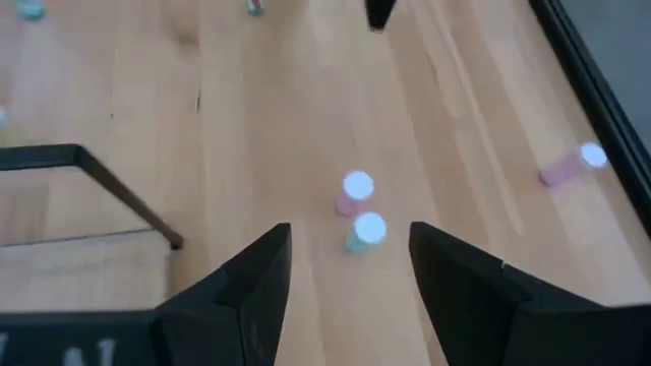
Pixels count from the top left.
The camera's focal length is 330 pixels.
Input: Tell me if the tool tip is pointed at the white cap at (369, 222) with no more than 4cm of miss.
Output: No.
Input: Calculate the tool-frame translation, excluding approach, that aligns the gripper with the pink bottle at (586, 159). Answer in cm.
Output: Right by 24.7cm; down by 3.7cm.
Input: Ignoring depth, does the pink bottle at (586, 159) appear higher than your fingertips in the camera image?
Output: Yes.
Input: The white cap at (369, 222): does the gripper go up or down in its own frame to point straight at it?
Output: Down.
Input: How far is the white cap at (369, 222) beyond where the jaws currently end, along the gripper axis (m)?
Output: 0.148m.
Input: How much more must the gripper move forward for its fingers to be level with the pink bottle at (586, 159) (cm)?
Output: 21.3cm.
